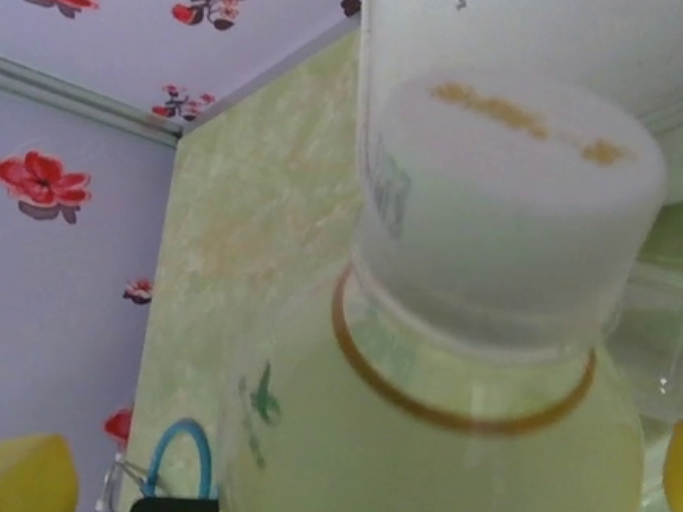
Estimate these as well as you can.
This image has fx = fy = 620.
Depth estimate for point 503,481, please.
8 centimetres.
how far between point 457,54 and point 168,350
52 centimetres.
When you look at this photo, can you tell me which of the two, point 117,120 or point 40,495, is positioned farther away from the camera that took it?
Point 117,120.
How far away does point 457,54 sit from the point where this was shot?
32 centimetres.
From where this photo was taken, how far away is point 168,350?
72 centimetres.
